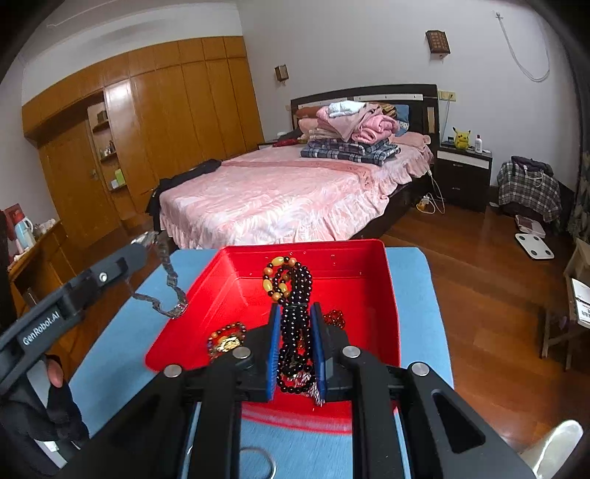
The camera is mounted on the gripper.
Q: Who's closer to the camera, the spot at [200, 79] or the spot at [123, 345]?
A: the spot at [123, 345]
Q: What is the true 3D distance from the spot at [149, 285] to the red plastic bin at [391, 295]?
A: 17.9 inches
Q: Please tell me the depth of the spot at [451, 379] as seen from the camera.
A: 6.6 inches
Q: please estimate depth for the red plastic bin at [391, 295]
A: 8.1 inches
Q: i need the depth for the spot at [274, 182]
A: 39.7 inches
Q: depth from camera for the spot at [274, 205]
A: 30.7 inches
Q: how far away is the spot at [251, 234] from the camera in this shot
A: 27.7 inches
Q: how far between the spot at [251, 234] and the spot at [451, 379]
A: 25.4 inches
